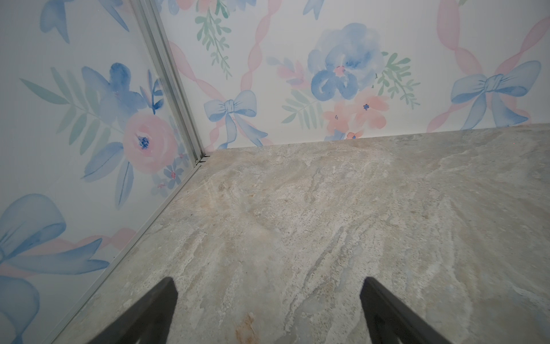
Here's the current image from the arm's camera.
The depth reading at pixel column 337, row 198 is 30.0 cm.
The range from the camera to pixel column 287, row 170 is 38.9 cm.
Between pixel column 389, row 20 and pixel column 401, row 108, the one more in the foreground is pixel column 389, row 20.
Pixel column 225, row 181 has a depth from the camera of 39.5 cm.
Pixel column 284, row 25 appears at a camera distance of 40.3 cm.
